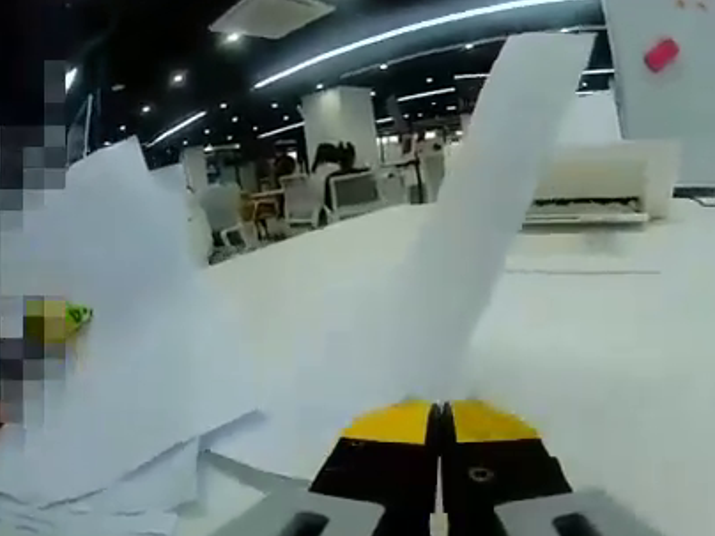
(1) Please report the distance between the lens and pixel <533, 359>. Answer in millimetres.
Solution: The camera is separated from pixel <533, 359> by 234 mm.
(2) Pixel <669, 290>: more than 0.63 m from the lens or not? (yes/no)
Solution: No.
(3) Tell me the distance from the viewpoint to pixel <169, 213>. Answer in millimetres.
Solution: Measured from the camera, pixel <169, 213> is 301 mm away.
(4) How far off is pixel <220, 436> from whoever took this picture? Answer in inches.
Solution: The depth of pixel <220, 436> is 8.3 in.
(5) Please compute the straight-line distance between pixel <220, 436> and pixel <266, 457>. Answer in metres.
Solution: From pixel <220, 436> to pixel <266, 457> it is 0.042 m.
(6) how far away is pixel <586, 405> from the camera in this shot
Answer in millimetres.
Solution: Pixel <586, 405> sits 172 mm from the camera.
